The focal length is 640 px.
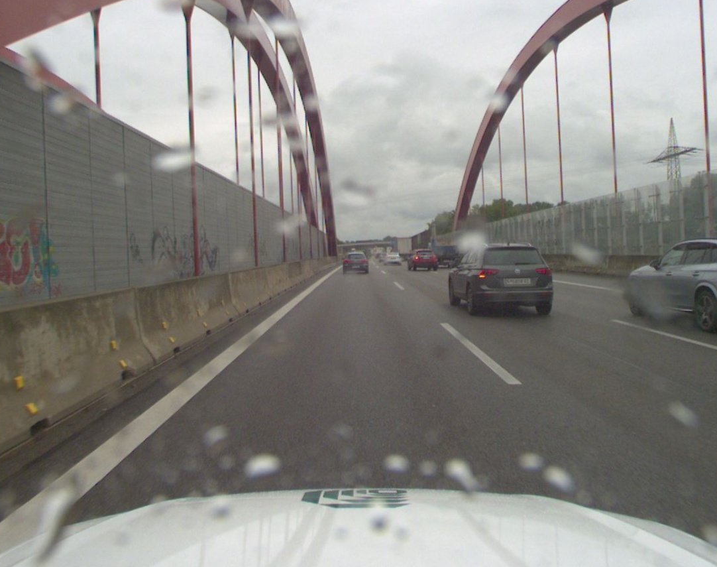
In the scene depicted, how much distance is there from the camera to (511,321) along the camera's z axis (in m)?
13.2

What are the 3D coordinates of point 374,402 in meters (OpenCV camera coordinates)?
(0.15, 1.16, 6.54)

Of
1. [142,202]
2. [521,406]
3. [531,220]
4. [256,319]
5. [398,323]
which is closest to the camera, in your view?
[521,406]

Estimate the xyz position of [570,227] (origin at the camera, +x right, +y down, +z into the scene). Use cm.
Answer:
(1340, -359, 4088)

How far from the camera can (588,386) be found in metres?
7.09

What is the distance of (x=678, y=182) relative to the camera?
26944 mm

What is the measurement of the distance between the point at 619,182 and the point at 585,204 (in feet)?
8.56

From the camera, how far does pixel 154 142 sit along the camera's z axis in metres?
17.6

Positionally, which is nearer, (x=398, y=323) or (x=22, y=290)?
(x=22, y=290)

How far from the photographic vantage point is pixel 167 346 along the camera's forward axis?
29.4ft

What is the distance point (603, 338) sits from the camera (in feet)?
34.6

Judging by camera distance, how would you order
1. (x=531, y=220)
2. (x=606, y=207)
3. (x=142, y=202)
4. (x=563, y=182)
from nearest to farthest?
1. (x=142, y=202)
2. (x=606, y=207)
3. (x=563, y=182)
4. (x=531, y=220)

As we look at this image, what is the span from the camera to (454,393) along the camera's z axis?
677 centimetres

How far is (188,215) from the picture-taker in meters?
21.0

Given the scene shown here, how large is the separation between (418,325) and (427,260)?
3370 centimetres

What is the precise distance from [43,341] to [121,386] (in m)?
1.53

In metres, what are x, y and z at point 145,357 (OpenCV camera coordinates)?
(-2.61, 0.88, 7.85)

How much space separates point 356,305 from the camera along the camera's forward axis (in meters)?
17.9

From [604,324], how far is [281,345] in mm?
6443

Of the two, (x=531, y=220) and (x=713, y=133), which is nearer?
(x=713, y=133)

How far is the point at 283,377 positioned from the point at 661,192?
2605 centimetres

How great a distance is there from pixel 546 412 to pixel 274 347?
202 inches
